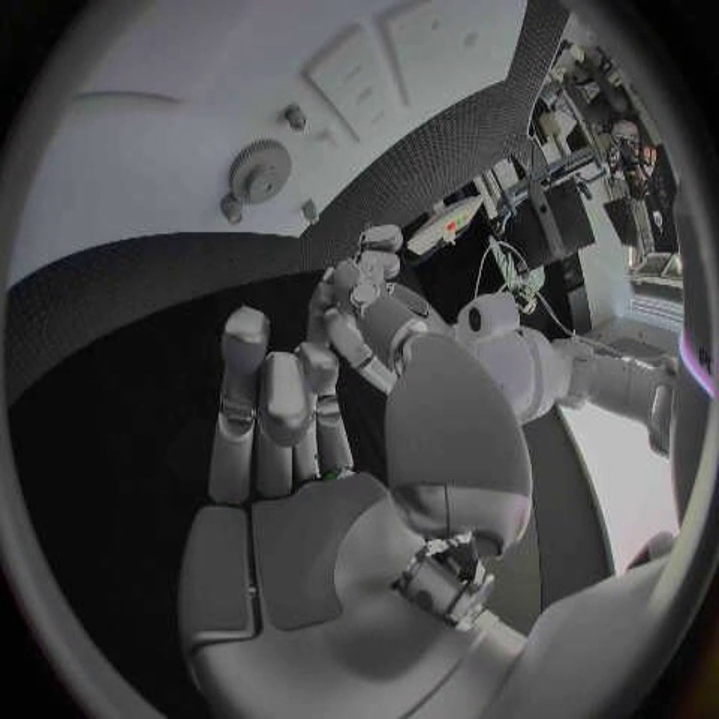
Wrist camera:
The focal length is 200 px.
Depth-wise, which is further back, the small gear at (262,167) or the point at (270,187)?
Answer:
point at (270,187)
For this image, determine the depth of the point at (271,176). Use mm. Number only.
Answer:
145
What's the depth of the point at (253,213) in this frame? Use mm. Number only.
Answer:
197
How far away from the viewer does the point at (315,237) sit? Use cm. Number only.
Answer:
35.9
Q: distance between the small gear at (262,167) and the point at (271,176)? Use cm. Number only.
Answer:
1.2
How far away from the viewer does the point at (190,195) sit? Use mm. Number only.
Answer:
119
